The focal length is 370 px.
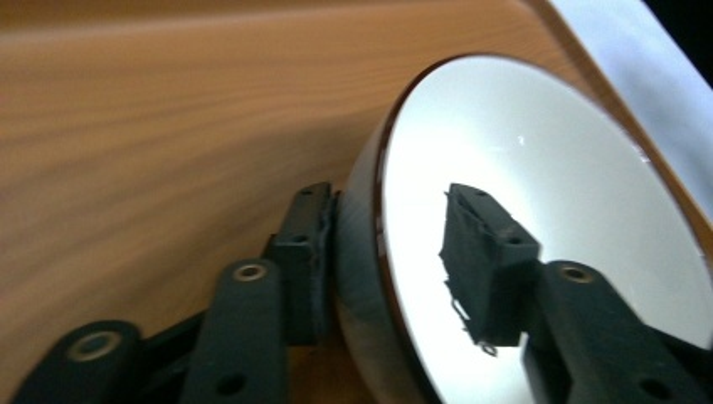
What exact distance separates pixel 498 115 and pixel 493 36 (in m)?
0.12

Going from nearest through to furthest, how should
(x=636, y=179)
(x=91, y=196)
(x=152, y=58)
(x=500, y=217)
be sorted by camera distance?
(x=500, y=217)
(x=91, y=196)
(x=152, y=58)
(x=636, y=179)

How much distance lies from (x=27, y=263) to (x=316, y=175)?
0.292 feet

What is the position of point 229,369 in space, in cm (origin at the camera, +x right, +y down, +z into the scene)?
(-1.8, 2.3, 5.0)

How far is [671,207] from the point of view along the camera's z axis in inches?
6.36

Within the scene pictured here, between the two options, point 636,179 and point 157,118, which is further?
point 636,179

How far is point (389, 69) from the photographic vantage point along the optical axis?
182 mm

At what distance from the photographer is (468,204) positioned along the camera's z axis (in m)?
0.09

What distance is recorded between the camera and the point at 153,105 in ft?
0.41

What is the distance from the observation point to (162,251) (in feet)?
0.36

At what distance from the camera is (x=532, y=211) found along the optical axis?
17.3 centimetres

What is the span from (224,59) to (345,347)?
0.12m

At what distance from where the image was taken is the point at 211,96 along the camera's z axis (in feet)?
0.45

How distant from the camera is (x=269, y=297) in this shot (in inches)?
2.51

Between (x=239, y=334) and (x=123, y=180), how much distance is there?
83mm

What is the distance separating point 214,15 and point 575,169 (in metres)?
0.17

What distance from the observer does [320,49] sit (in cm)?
16.8

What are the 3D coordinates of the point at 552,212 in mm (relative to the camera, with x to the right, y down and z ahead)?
(93, 5, 173)

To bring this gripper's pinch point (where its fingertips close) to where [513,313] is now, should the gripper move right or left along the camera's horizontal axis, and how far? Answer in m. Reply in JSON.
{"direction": "right", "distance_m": 0.024}

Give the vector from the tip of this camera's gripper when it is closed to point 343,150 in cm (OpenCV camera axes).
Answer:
(-1.5, -2.9, 3.8)

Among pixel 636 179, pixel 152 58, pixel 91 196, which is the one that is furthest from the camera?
pixel 636 179

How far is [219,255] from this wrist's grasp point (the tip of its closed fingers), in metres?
0.05

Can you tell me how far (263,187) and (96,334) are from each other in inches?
3.07

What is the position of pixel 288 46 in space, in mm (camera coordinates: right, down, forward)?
(-30, -69, 161)

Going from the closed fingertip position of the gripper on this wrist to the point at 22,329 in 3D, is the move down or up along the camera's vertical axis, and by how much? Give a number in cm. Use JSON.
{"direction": "down", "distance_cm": 2.4}

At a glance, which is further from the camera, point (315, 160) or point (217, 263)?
point (315, 160)

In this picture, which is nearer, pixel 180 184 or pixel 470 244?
pixel 470 244
